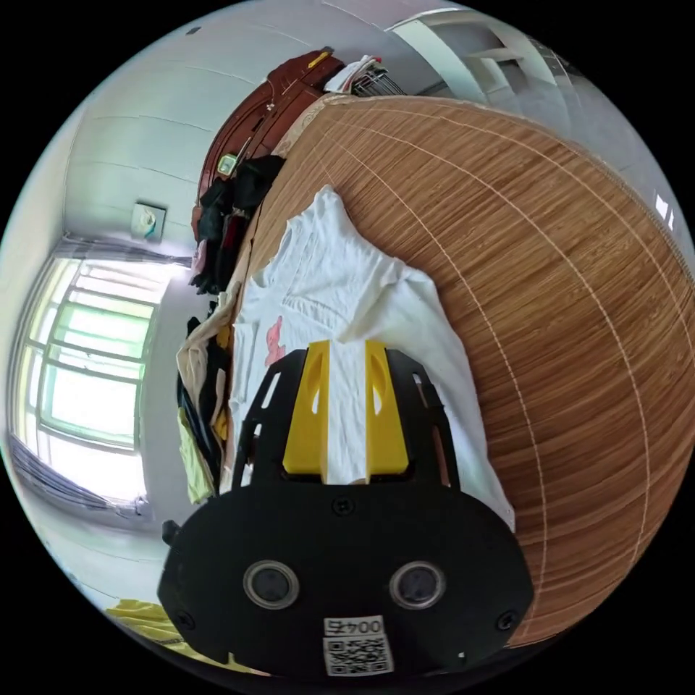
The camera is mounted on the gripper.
**Question:** Who is nearer to the camera, the point at (460, 302) or the point at (306, 273)?
**Answer:** The point at (460, 302)

**Question:** Please tell me the depth of the point at (431, 462) as seen from the camera.
**Answer:** 5.9 cm

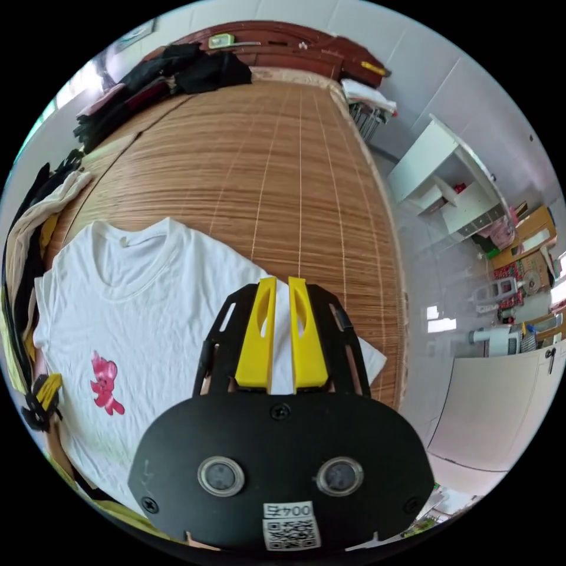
**Question:** Who is nearer to the camera, the point at (259, 354) or the point at (152, 366)?
**Answer:** The point at (259, 354)

**Question:** Please tell me the depth of the point at (385, 254) as seen from the camera.
**Answer:** 25.5 cm

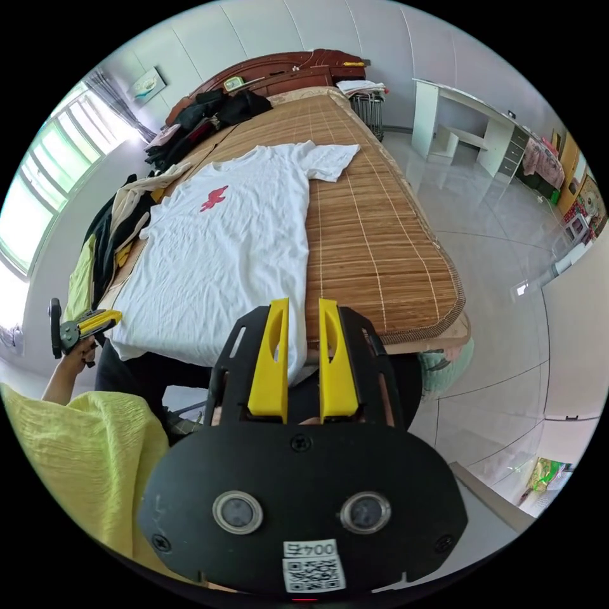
**Question:** Who is nearer to the camera, the point at (354, 377) or the point at (176, 346)?
**Answer:** The point at (354, 377)

**Question:** Please tell me the depth of the point at (406, 268) as seen from the camera.
**Answer:** 20.7 cm

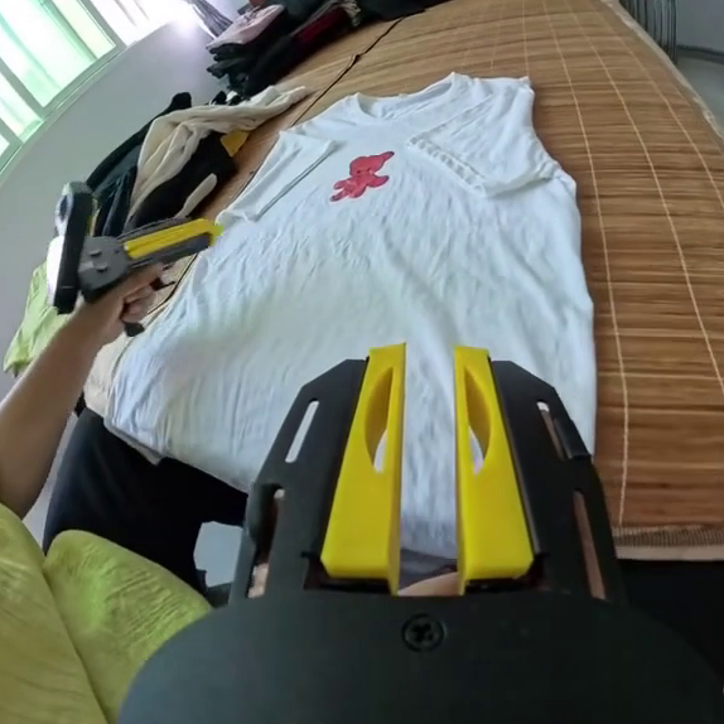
**Question:** Who is nearer to the camera, the point at (122, 339) or the point at (659, 462)?
**Answer:** The point at (659, 462)

**Question:** Please tell me the depth of the point at (323, 117) as seen from the camera.
**Answer:** 61.6 cm

